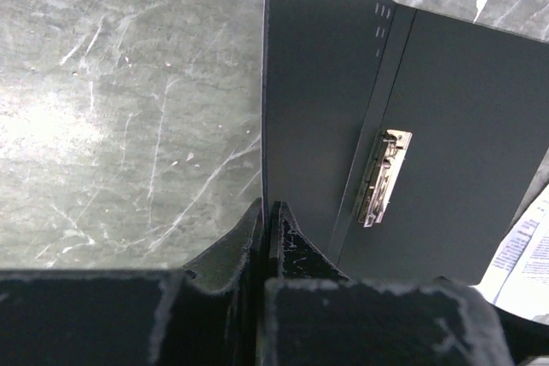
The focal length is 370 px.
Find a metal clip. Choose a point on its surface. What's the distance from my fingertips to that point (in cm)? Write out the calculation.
Where the fingertips would meet: pixel (272, 207), depth ≈ 14.9 cm
Metal clip: pixel (392, 143), depth ≈ 34.2 cm
Ahead = object depth - fingertip depth = 34.2 - 14.9 = 19.3 cm
Right of the fingertips ≈ 10.4 cm
Down from the fingertips ≈ -3.6 cm
Total distance = √(ahead² + right² + down²) = √(19.3² + 10.4² + (-3.6)²) = 22.2 cm
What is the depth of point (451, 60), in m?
0.329
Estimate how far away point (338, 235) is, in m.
0.363
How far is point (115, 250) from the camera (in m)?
0.303
